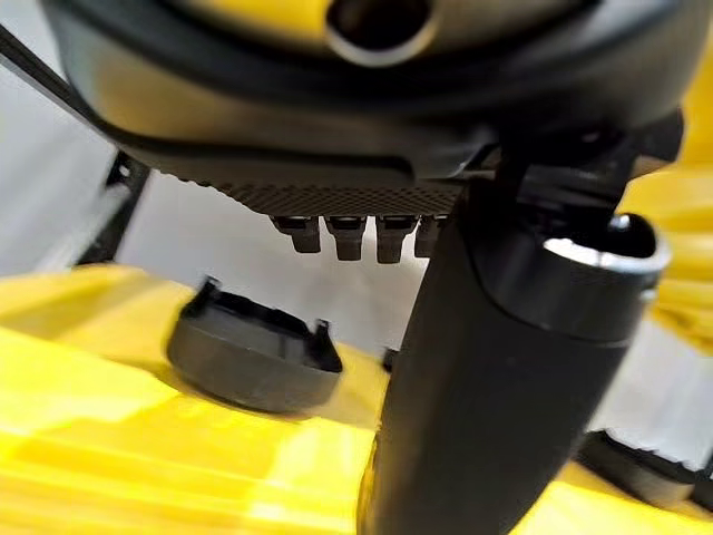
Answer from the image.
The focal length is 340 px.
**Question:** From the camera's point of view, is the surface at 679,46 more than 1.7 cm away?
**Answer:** yep

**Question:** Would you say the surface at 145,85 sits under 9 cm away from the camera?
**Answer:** yep

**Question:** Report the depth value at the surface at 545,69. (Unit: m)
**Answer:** 0.041

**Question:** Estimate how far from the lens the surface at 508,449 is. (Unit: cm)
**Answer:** 5.8

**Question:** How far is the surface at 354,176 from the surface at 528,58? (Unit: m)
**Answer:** 0.031

